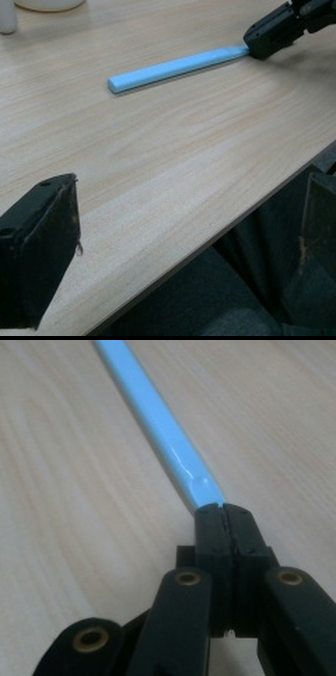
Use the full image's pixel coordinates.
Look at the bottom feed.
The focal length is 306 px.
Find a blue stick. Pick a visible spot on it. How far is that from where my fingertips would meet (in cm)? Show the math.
Where the fingertips would meet: at (215, 525), depth ≈ 11.2 cm
Blue stick: at (157, 427), depth ≈ 12.9 cm
Ahead = object depth - fingertip depth = 12.9 - 11.2 = 1.7 cm
Right of the fingertips ≈ -2.3 cm
Down from the fingertips ≈ -4.0 cm
Total distance = √(ahead² + right² + down²) = √(1.7² + (-2.3)² + (-4.0)²) = 4.9 cm
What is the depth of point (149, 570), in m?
0.109
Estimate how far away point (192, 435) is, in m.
0.132
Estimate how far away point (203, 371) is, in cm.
14.7
